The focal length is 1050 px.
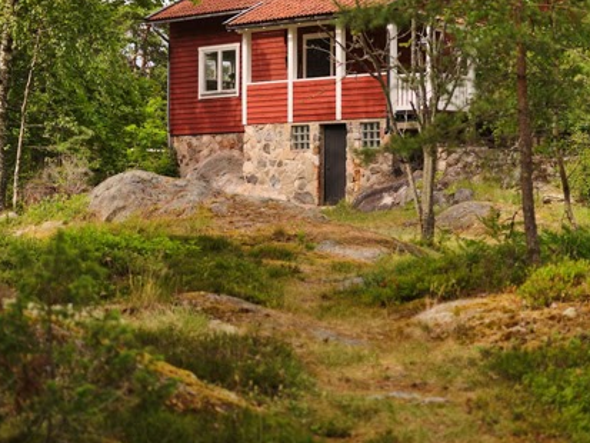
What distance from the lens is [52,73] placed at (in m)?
25.1

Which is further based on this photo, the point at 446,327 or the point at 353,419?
the point at 446,327

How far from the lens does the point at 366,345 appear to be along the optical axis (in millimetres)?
11332

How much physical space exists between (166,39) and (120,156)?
8.49m

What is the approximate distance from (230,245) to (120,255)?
3322mm

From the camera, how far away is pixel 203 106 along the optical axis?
1358 inches

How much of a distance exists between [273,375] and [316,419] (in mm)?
923

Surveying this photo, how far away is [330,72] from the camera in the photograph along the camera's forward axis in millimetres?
31124

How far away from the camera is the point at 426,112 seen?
66.0 ft

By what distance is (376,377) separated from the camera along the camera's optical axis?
391 inches

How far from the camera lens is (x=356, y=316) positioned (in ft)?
42.7

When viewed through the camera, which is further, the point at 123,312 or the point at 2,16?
the point at 2,16

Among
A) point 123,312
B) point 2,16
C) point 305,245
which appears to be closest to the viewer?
point 123,312

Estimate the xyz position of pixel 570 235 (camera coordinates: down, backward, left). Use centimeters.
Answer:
(19, -1447, -383)

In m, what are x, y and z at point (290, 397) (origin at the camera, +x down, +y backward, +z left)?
(1.44, -8.73, 0.03)

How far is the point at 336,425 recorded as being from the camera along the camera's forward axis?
811cm

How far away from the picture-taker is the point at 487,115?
46.0ft

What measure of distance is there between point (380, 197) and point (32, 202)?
28.8 ft

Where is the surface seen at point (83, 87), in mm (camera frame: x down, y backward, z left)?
(-3287, -26104, 5178)

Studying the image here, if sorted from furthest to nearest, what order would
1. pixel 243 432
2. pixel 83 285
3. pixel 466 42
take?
pixel 466 42
pixel 243 432
pixel 83 285

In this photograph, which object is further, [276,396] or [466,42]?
[466,42]

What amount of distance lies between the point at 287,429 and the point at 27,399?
2010 millimetres

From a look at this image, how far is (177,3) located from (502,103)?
23.2 metres
